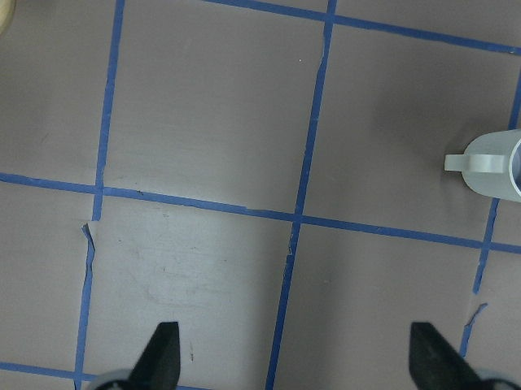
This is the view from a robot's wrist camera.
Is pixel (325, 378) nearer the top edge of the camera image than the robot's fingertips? no
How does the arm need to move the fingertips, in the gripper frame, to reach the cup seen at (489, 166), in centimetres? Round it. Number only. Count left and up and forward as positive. -21, 6, 23
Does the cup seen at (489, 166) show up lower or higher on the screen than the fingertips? higher
